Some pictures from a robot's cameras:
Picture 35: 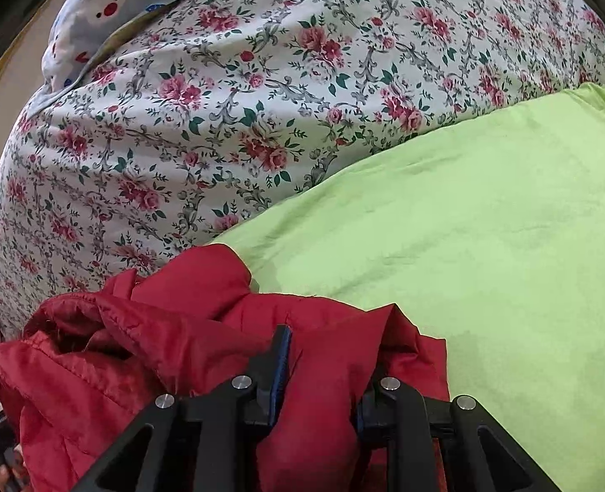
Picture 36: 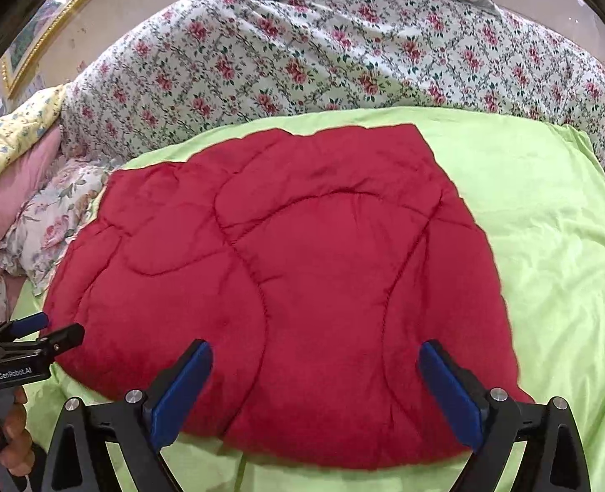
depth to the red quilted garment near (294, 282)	14 cm
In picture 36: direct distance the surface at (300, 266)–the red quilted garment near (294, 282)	1 cm
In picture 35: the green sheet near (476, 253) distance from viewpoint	14 cm
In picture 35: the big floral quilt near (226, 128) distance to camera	21 cm
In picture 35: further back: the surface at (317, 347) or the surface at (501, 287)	The surface at (501, 287)
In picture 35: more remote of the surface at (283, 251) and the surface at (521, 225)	The surface at (283, 251)
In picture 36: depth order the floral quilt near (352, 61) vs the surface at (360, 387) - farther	The floral quilt near (352, 61)
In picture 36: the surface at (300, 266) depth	15 cm
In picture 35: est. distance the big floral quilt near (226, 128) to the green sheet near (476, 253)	23 cm
